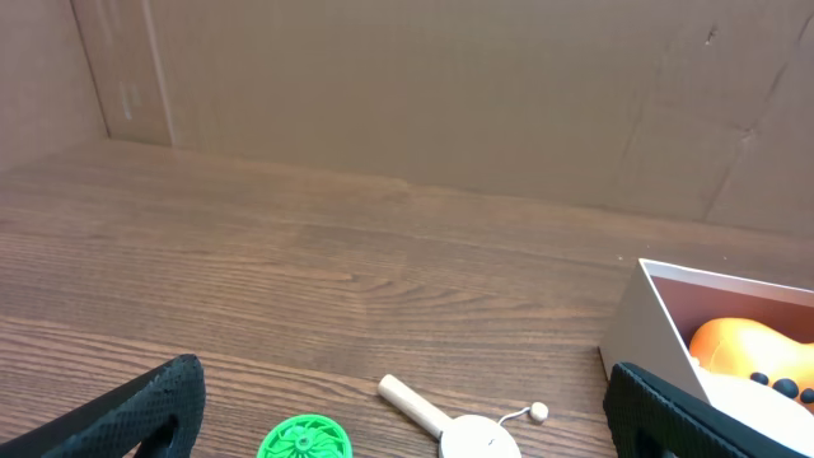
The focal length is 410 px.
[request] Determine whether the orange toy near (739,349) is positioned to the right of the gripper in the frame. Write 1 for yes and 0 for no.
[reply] 1
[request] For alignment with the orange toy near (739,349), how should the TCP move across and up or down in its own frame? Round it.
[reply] Go 22 centimeters right and 12 centimeters down.
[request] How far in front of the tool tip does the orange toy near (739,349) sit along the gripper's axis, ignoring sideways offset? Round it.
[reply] About 14 centimeters, forward only.
